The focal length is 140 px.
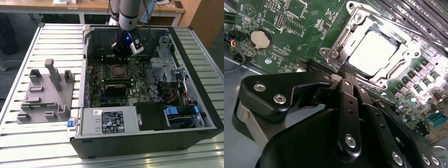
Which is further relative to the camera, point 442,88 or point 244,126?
point 442,88

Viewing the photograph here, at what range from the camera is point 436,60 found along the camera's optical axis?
0.543 feet

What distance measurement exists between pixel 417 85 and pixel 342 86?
128 mm

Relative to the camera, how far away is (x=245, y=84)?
0.227 feet

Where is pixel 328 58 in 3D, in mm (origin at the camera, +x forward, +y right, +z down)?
(163, -8, -29)

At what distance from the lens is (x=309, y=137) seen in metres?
0.06

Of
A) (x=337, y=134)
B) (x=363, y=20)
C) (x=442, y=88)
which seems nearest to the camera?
(x=337, y=134)

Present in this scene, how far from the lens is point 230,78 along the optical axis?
0.15 metres

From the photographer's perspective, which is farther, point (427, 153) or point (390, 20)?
point (390, 20)

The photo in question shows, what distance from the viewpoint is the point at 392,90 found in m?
0.19

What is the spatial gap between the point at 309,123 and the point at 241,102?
3.7 cm

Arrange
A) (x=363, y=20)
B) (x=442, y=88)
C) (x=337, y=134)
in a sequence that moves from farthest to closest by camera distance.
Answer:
(x=442, y=88), (x=363, y=20), (x=337, y=134)

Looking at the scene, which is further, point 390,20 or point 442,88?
point 442,88

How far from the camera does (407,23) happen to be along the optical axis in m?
0.14

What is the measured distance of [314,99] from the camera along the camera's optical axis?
0.11 m

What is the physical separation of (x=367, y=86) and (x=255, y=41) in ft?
0.47

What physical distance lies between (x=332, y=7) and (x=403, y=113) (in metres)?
0.18

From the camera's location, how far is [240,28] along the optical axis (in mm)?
150

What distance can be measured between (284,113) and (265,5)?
0.12m

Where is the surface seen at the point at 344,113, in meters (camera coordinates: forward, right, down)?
(0.079, 0.005, 0.017)

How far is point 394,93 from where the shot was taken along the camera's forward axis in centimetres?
18.9

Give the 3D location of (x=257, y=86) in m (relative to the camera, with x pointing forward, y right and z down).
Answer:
(0.072, -0.040, 0.002)
